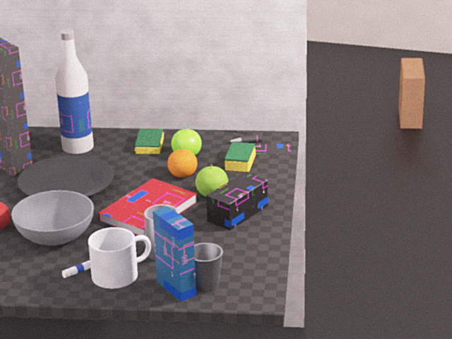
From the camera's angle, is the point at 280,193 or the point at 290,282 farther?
the point at 290,282

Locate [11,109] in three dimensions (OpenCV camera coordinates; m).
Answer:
(-0.488, -0.137, 2.644)

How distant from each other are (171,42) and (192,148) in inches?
16.50

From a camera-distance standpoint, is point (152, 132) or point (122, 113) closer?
point (152, 132)

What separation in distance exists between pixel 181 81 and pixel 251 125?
0.740 feet

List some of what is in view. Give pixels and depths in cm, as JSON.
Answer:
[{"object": "book", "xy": [143, 199], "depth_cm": 256.7}, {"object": "mug", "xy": [115, 257], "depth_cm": 226.4}]

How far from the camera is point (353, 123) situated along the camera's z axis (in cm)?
463.7

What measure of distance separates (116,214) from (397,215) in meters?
1.70

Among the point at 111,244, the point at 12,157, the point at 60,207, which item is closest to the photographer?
the point at 111,244

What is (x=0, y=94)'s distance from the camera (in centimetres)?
262.7

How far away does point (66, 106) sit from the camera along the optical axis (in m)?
2.76

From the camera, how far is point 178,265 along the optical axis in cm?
221.4

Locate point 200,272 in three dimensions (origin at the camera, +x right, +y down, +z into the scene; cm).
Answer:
(-5.0, 19.9, 224.9)

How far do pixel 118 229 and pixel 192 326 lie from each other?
118.0cm

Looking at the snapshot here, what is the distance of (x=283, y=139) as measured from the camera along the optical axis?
9.366 feet

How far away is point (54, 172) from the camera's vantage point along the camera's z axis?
271.9 cm

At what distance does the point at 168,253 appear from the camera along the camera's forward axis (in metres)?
2.23

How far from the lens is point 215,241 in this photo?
244.1cm
